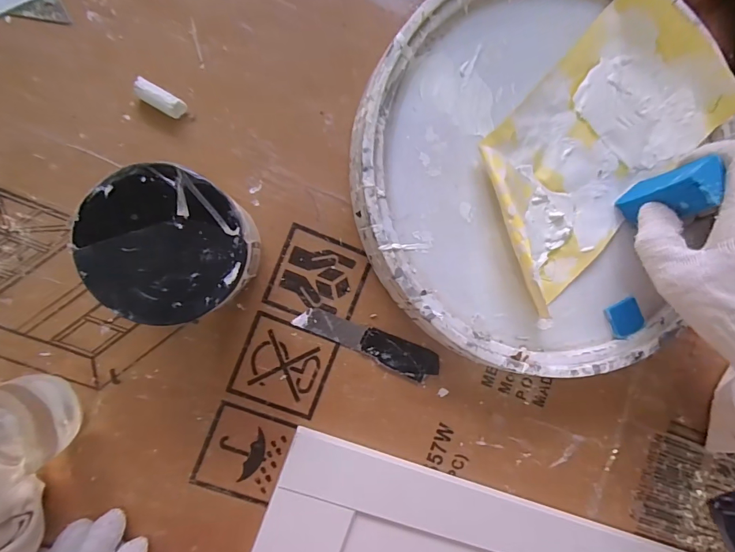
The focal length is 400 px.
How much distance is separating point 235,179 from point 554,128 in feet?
0.755

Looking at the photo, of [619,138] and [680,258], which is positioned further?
[619,138]

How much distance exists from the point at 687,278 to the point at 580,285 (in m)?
0.069

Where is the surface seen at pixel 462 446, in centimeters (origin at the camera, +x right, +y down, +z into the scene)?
(7.3, 13.2, 30.9)

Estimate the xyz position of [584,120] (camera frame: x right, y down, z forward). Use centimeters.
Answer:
(15.8, -11.3, 29.1)

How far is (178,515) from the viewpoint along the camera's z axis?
28.0 centimetres

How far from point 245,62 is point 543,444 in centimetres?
36.1

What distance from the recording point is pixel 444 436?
307 millimetres

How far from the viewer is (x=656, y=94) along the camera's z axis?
30.2 centimetres

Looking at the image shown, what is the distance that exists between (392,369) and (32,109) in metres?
0.295

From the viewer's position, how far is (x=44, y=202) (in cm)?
25.6

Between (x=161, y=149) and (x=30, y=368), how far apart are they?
166 millimetres

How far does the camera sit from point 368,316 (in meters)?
0.297

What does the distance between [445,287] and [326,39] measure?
196mm

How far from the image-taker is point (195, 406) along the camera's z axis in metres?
0.278

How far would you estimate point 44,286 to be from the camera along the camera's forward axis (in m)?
0.259

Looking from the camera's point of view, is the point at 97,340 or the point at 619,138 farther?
the point at 619,138

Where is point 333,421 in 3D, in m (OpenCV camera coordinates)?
(-0.025, 0.107, 0.294)

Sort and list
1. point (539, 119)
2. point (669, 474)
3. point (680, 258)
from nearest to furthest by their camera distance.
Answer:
point (680, 258), point (539, 119), point (669, 474)

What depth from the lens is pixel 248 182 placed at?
0.919 ft

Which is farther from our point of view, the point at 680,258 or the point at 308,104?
the point at 308,104

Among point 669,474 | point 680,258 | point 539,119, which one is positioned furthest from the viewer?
point 669,474

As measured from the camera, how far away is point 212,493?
0.283 metres
